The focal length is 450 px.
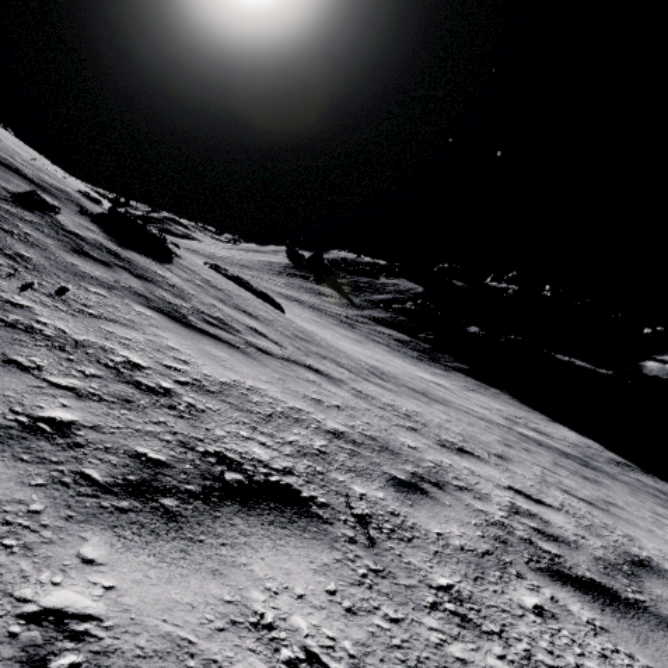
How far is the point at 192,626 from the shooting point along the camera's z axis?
1129 mm

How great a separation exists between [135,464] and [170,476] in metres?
0.14

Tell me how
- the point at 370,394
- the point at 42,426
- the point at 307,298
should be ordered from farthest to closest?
the point at 307,298 > the point at 370,394 > the point at 42,426

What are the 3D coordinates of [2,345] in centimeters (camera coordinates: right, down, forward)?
(-156, 7, 221)

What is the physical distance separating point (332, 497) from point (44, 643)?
4.87 feet

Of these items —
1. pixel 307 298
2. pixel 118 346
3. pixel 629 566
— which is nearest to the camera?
pixel 118 346

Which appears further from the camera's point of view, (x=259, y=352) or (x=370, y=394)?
(x=370, y=394)

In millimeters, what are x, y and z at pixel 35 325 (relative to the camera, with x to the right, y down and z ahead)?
(-1677, -30, 2647)

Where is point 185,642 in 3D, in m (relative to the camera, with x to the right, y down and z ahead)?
(-0.37, 0.77, 1.08)

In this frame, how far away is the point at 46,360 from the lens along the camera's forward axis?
7.46ft

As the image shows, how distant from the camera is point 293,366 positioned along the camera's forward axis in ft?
17.8

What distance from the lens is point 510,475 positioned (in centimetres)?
541

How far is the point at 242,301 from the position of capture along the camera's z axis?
8.42 m

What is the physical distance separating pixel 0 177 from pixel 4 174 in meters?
0.37

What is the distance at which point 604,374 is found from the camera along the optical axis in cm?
3381

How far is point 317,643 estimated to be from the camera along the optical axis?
1.26 metres

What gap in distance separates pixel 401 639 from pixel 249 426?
60.6 inches

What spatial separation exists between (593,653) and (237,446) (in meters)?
1.97

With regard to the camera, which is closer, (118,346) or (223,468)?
(223,468)

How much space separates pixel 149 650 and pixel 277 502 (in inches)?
38.3

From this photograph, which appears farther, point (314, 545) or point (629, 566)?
point (629, 566)

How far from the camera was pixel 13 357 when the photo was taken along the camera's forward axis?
7.01ft

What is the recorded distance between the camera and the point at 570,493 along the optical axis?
6.30 m
